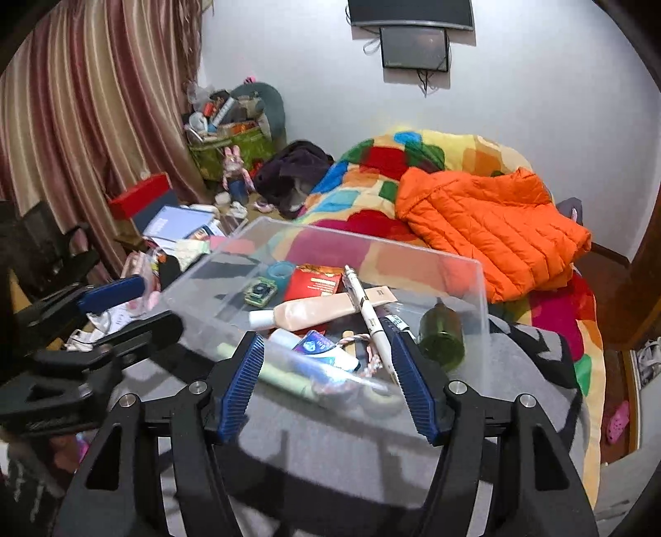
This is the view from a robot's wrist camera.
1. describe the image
A gripper camera looks over a clear bin of toiletries and small items on a grey and black surface, with a messy bedroom behind it.
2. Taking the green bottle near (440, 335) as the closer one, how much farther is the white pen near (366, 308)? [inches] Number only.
1.8
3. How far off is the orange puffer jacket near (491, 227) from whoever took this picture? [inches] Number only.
16.4
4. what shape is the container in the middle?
It's a rectangular, open-topped box.
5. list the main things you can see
A clear bin of small items, a bed with a colorful patchwork cover, an orange quilted garment, striped curtains, a cluttered desk area, wall-mounted screens and black gripper fingers with blue pads.
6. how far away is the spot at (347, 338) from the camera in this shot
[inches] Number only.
8.2
